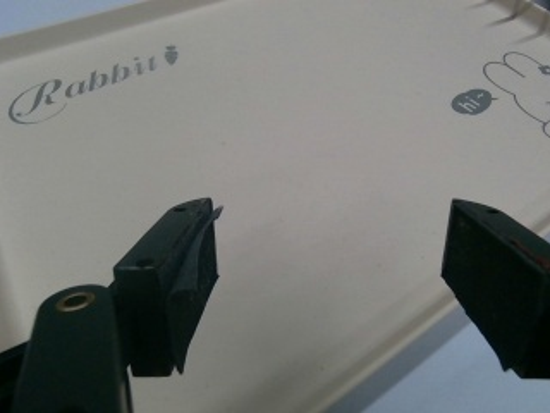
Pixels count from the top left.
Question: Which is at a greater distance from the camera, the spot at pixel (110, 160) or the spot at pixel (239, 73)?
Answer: the spot at pixel (239, 73)

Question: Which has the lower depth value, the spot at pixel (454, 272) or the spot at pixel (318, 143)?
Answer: the spot at pixel (454, 272)

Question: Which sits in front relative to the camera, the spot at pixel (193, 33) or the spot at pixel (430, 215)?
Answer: the spot at pixel (430, 215)

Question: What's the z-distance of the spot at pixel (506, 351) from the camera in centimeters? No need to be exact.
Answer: 7 centimeters

